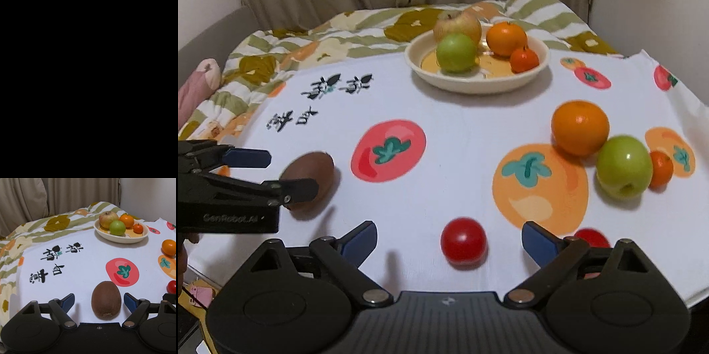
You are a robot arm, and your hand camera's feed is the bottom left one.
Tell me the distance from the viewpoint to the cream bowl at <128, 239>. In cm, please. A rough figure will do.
around 26 centimetres

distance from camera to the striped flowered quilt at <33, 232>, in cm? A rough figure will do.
around 74 centimetres

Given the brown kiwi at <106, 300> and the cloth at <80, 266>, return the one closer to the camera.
the brown kiwi

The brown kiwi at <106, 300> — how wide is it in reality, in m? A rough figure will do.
around 0.05 metres

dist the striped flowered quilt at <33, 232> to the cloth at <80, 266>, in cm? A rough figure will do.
around 84 centimetres

